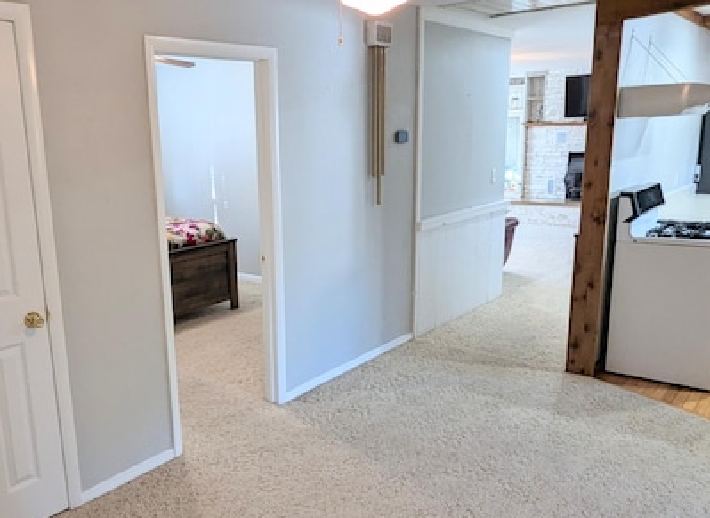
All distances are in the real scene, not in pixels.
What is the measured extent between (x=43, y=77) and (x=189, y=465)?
1.93m

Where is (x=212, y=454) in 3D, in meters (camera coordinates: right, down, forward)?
(-0.75, 1.02, 3.09)

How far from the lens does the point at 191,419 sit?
11.4 feet

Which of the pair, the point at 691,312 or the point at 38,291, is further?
the point at 691,312

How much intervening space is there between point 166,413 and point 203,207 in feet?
14.3

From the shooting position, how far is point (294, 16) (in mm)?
3449

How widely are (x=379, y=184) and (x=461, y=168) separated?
1222mm

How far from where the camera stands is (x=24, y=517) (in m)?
2.39

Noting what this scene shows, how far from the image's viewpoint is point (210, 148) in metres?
6.83

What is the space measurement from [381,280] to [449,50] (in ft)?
6.07

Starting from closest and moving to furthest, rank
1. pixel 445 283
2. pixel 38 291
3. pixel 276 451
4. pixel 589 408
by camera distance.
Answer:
pixel 38 291
pixel 276 451
pixel 589 408
pixel 445 283

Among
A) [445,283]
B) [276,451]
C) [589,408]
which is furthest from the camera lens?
[445,283]

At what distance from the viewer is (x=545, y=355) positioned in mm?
4617

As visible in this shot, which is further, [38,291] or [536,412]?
[536,412]

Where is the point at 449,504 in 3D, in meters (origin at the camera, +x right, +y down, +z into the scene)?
(0.40, 1.09, 2.75)

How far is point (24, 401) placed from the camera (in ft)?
7.65

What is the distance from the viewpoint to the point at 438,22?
4.62 metres

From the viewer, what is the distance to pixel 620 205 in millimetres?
4166

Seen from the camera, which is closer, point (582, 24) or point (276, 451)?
point (276, 451)

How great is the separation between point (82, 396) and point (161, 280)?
640mm

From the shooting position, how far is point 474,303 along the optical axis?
224 inches

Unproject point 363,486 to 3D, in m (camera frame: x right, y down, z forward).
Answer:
(0.03, 1.07, 2.86)

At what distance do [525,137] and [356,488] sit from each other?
1065 cm
